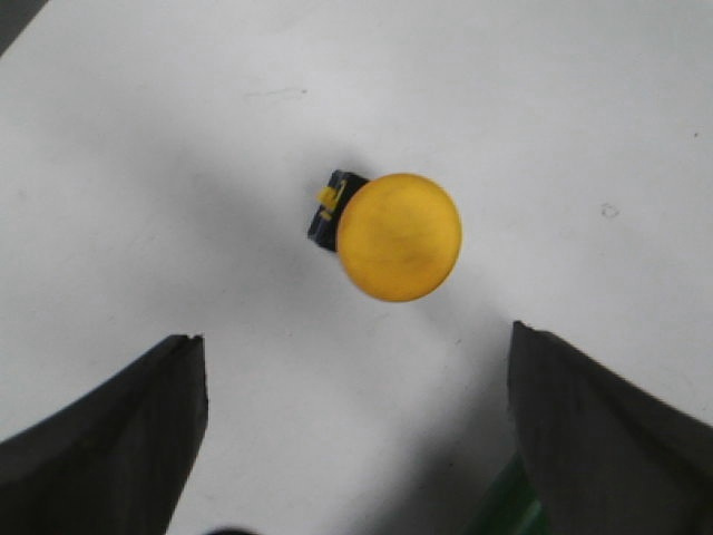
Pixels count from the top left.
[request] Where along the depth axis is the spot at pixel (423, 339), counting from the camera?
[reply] The spot at pixel (423, 339) has a depth from the camera of 24.9 cm.
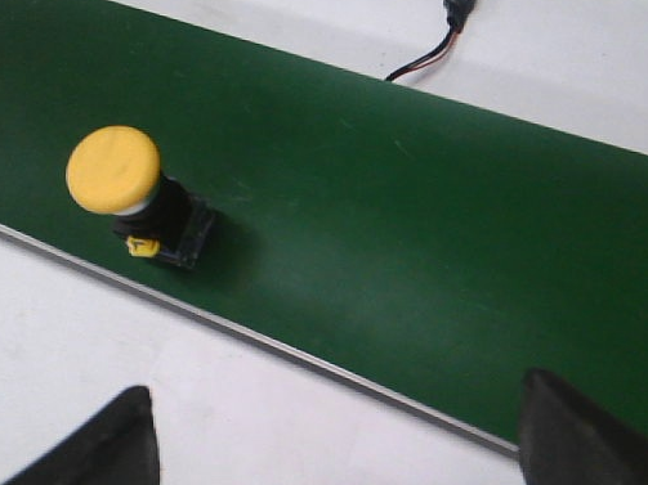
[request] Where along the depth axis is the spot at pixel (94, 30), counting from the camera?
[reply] The spot at pixel (94, 30) has a depth from the camera of 38.3 cm.
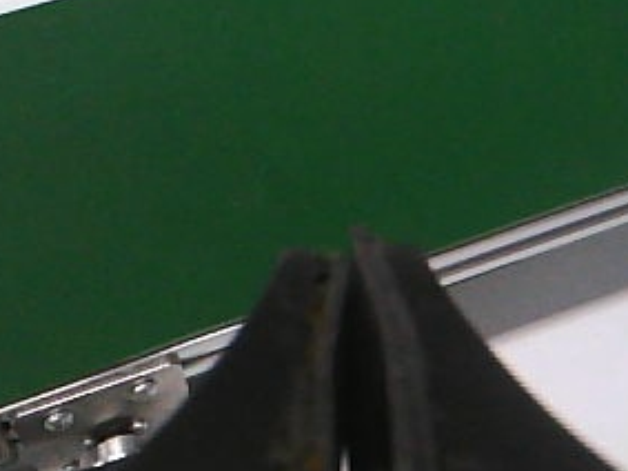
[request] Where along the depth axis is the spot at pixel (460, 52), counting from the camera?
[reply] The spot at pixel (460, 52) has a depth from the camera of 37.2 cm.
